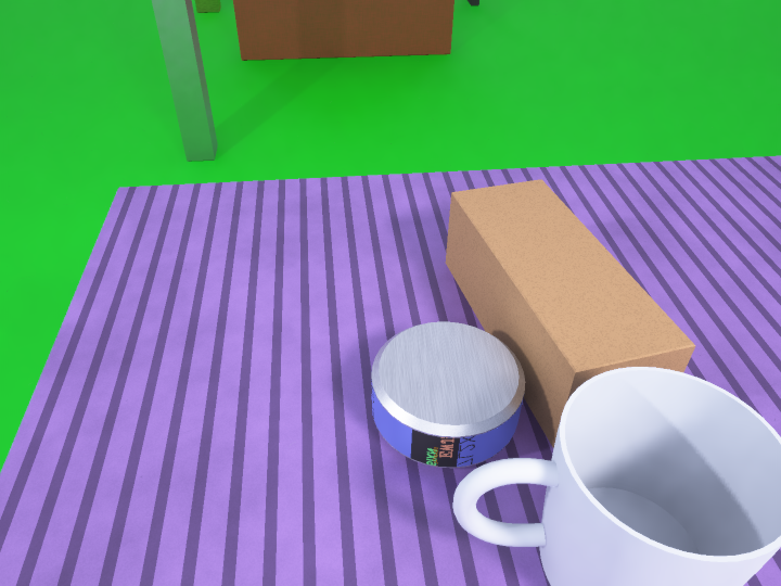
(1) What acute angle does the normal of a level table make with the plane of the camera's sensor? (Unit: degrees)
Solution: 40
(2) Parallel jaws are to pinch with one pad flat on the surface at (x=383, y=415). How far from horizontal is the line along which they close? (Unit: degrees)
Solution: 1
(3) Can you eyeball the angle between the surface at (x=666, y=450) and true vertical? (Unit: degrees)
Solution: 4
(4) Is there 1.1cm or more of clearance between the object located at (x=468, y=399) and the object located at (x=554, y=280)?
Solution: No.
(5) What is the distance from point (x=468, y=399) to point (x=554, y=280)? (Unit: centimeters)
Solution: 8.9
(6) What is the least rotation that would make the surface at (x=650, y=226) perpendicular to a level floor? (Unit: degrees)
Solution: 90
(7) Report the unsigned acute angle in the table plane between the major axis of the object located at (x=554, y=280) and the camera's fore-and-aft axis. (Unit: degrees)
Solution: 17
